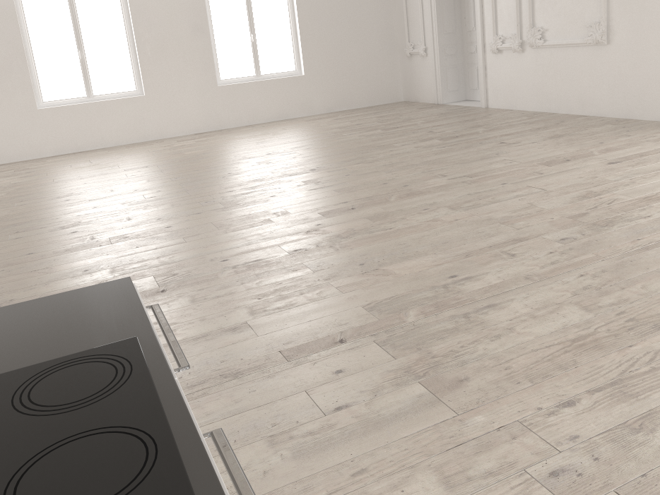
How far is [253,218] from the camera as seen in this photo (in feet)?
17.9

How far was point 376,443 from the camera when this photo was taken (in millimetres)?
2328

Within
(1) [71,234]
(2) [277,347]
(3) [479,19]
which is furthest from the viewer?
(3) [479,19]

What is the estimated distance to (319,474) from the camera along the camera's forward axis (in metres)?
2.21

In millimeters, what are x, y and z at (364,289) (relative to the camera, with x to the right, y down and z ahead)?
(201, 244, 3679)

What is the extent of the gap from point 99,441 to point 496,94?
413 inches

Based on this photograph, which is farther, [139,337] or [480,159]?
[480,159]

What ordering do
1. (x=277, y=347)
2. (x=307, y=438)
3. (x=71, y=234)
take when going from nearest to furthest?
(x=307, y=438) → (x=277, y=347) → (x=71, y=234)

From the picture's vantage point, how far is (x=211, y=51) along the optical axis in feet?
37.5

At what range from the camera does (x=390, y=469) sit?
2.19 meters

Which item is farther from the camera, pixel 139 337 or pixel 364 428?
pixel 364 428

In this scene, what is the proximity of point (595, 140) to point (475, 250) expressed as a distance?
3872mm

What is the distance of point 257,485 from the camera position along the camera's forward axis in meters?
2.19

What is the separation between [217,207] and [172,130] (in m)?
6.10

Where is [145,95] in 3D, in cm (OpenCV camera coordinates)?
(-334, -275, 1116)

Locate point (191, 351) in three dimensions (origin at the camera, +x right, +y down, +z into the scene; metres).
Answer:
(-0.69, 0.51, 3.19)

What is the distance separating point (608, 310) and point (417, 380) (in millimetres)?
1106

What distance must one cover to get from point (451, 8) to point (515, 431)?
10.8 m

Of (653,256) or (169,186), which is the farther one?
(169,186)

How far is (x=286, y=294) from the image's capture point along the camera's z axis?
3751 millimetres

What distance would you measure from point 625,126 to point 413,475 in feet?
22.8

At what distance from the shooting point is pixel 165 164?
8.65 metres

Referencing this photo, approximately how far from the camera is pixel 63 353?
1.26 meters
